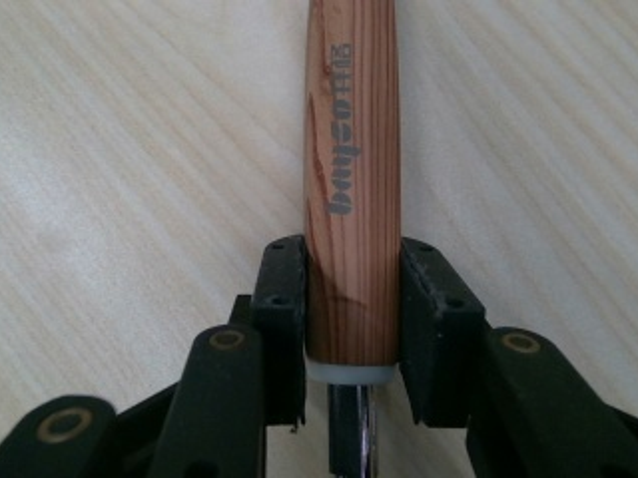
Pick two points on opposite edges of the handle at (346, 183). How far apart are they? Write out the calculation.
Actual size ≈ 1.8 cm
Opposite edges: (306, 183), (399, 183)
Size in the image = 399 − 306 = 93 px
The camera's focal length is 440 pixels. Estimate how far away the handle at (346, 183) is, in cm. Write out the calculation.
Distance = focal length × actual size ÷ size in the image = 440 × 1.8 ÷ 93 = 8.5 cm
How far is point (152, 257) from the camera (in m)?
0.114
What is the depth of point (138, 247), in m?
0.114
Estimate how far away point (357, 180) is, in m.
0.083
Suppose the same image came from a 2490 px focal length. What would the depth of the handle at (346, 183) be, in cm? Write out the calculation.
Distance = focal length × actual size ÷ size in the image = 2490 × 1.8 ÷ 93 = 48.2 cm
